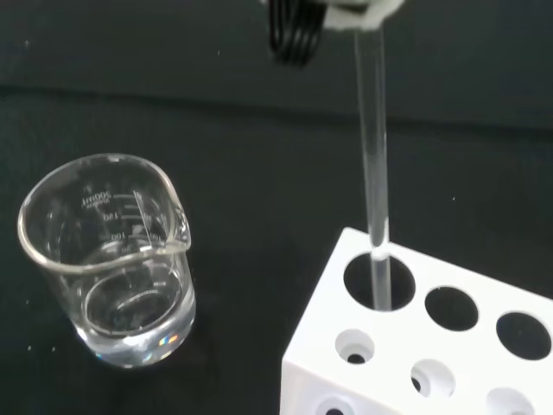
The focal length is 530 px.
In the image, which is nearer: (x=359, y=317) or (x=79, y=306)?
(x=359, y=317)

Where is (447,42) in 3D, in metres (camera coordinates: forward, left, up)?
(0.494, -0.156, 0.154)

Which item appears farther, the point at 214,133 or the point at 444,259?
the point at 214,133

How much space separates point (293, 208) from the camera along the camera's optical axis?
0.364 meters

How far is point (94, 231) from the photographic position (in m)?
0.282

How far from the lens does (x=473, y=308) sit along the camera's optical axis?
22.1cm

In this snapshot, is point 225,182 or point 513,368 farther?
point 225,182

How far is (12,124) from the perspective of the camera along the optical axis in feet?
1.346

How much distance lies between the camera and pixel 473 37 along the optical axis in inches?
19.67

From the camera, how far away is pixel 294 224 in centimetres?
35.5

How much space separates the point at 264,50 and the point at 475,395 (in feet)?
1.200

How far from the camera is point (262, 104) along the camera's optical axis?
0.434 m

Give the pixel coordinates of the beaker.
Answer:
(108, 260)

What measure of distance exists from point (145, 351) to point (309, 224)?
13.6cm

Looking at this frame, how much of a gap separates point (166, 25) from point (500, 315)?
1.340 feet

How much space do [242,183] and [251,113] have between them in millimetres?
76

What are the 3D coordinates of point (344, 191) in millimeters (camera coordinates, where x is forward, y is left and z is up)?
(375, -46, 12)

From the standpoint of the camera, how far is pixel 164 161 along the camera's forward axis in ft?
1.278
